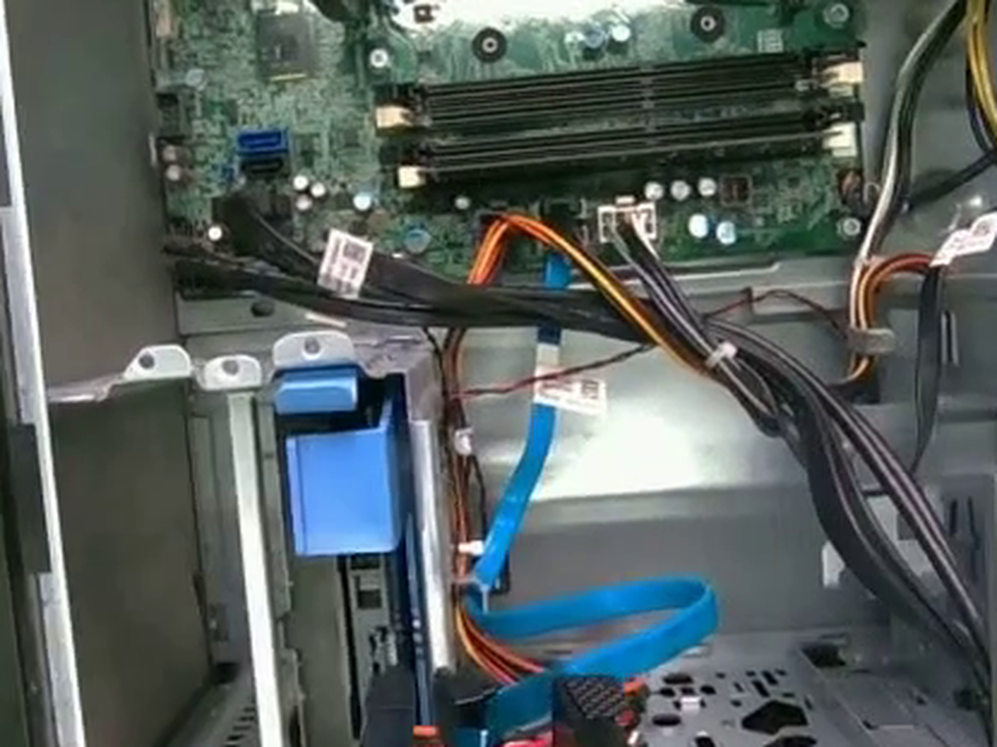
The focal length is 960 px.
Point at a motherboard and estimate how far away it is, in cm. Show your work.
Position in the image: (428, 6)
Endpoints: (150, 19), (861, 19)
Span in the image = 861 - 150 = 711 px
Actual span ≈ 24.9 cm
Depth = focal length · actual span / span in the image = 960 · 24.9 / 711 = 33.6 cm
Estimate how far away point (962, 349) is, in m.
0.27
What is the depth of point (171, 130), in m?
0.34
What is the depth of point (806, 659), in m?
0.33
